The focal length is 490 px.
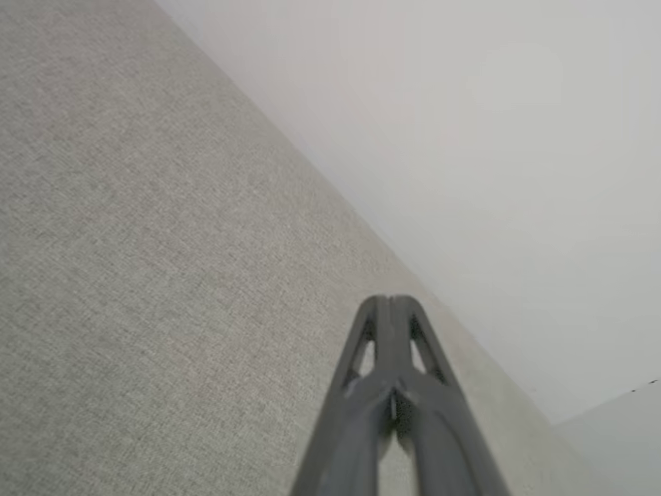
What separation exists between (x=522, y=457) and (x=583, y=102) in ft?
1.339

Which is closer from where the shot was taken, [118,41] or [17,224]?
[17,224]

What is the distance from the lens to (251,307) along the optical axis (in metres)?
0.282

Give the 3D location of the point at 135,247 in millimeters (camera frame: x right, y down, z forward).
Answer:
(-92, -1, 251)

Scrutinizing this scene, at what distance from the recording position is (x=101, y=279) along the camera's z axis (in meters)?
0.229

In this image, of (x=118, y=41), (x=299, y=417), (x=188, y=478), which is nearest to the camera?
(x=188, y=478)

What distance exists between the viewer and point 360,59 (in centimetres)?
58.5

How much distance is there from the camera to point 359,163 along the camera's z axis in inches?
25.89

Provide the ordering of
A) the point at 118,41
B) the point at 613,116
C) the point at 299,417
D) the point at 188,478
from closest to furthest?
1. the point at 188,478
2. the point at 299,417
3. the point at 118,41
4. the point at 613,116

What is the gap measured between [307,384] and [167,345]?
3.20 inches

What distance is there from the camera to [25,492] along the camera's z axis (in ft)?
0.557

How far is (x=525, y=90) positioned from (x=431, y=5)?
0.148 metres

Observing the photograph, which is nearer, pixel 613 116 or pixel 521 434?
pixel 521 434

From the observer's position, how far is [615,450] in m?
0.829

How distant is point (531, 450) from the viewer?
443 mm

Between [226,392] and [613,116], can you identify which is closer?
[226,392]

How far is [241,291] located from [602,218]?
55.3 centimetres

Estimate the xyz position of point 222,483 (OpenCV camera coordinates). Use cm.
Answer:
(-4.4, 9.7, 21.4)

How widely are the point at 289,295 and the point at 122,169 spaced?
0.379ft

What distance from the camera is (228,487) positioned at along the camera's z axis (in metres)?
0.215

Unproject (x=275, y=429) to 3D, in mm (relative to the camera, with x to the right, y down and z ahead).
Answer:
(-25, 87, 247)

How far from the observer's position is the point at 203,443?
0.218 m

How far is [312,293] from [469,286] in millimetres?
466
